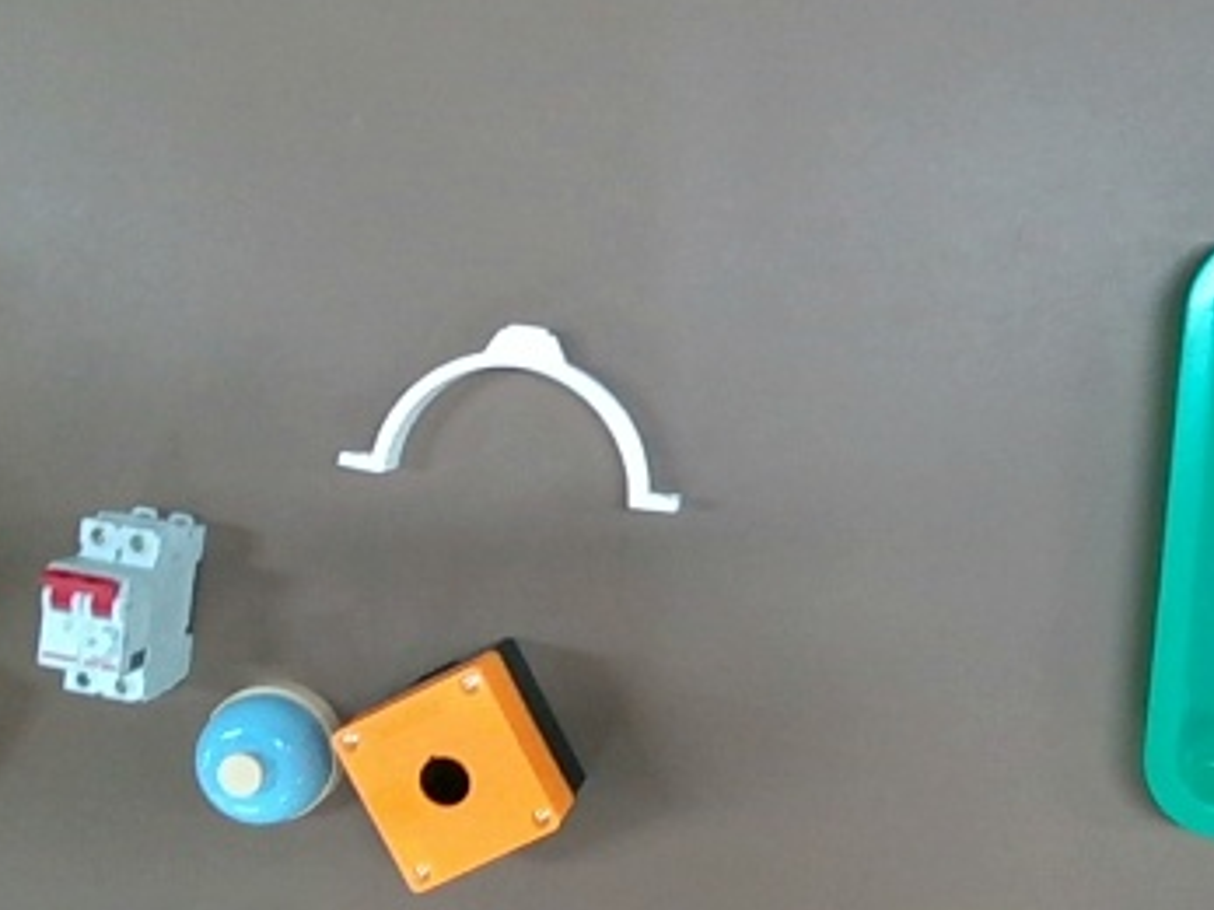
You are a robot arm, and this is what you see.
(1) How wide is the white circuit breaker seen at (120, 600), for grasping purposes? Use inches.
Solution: 2.5 in.
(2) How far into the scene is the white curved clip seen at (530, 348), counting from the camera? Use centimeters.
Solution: 59.3 cm.
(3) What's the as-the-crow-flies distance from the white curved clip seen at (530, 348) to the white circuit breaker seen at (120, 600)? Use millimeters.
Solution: 200 mm.
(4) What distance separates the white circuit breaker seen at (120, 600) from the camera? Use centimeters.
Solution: 56.1 cm.
